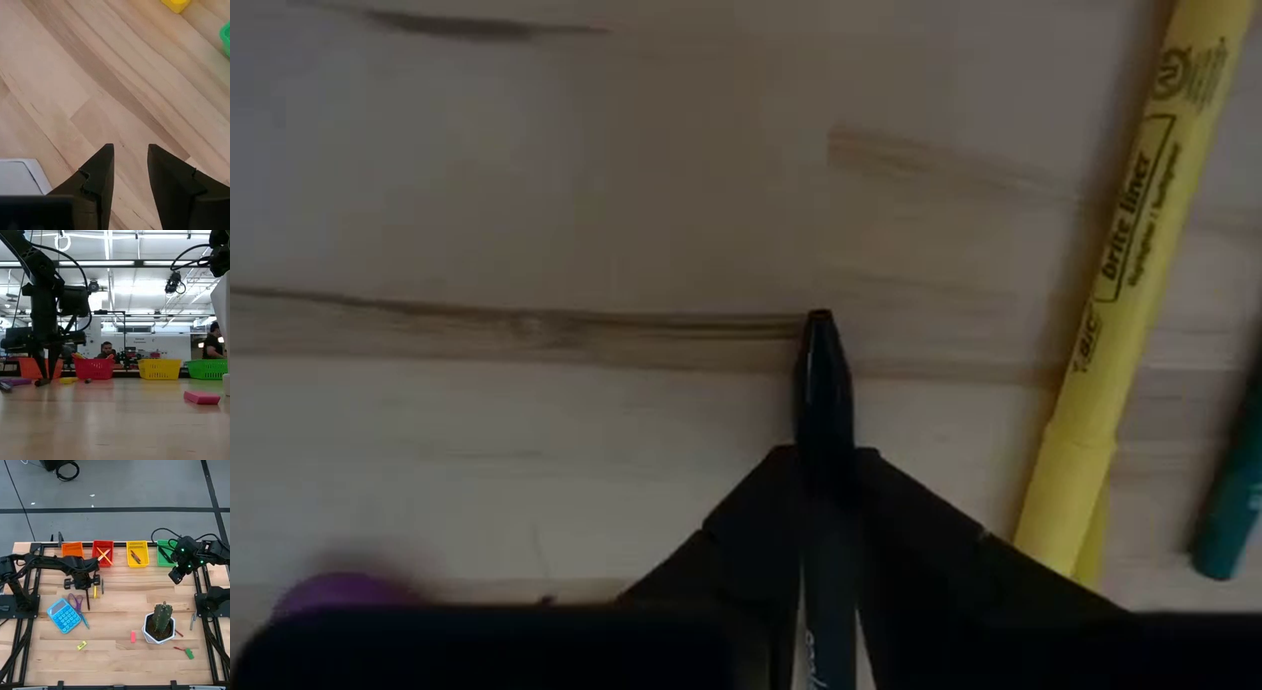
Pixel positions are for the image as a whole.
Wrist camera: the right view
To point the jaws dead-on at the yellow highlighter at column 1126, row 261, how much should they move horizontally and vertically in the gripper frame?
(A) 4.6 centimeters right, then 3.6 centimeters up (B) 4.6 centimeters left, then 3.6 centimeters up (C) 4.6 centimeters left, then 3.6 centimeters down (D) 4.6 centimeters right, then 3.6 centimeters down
A
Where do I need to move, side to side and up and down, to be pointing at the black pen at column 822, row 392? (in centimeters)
0.2 centimeters left, then 1.6 centimeters up
